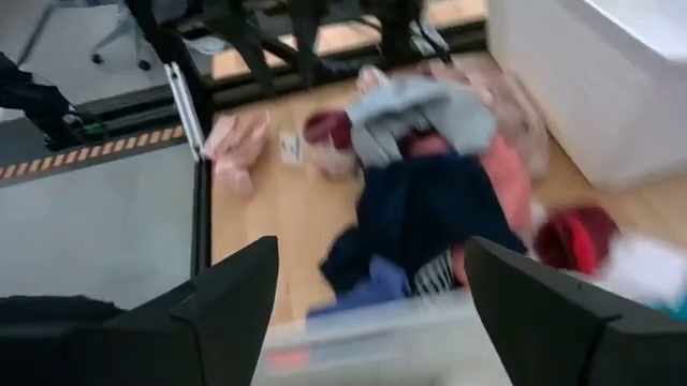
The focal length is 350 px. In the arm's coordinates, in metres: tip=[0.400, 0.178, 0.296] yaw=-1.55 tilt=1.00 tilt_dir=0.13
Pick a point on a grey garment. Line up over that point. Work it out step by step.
Grey garment: pixel (415, 103)
Where the gripper would land: (401, 366)
Gap right in the image ≈ 0.044 m
Gap up in the image ≈ 0.281 m
Image right, in the arm's axes = (cos(yaw), sin(yaw)) = (cos(-1.55), sin(-1.55)) = (0.021, -1.000)
Image up, in the arm's axes = (-sin(yaw), cos(yaw)) = (1.000, 0.021)
Move = gap right × image right + gap up × image up = 0.044 × (0.021, -1.000) + 0.281 × (1.000, 0.021) = (0.282, -0.038) m
Goal = tip + move = (0.400, 0.178) + (0.282, -0.038) = (0.682, 0.140) m
Length of the move = √(0.282² + (-0.038)²) = 0.285 m
Lined up before moving (within 0.02 m)? 0.285 ≥ 0.02, so no
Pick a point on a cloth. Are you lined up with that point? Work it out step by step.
Cloth: pixel (427, 207)
Where the gripper would land: (401, 366)
Gap right in the image ≈ 0.039 m
Gap up in the image ≈ 0.147 m
Image right, in the arm's axes = (cos(yaw), sin(yaw)) = (cos(-1.55), sin(-1.55)) = (0.021, -1.000)
Image up, in the arm's axes = (-sin(yaw), cos(yaw)) = (1.000, 0.021)
Move = gap right × image right + gap up × image up = 0.039 × (0.021, -1.000) + 0.147 × (1.000, 0.021) = (0.148, -0.036) m
Goal = tip + move = (0.400, 0.178) + (0.148, -0.036) = (0.548, 0.142) m
Length of the move = √(0.148² + (-0.036)²) = 0.152 m
Lined up (within 0.02 m)? 0.152 ≥ 0.02, so no
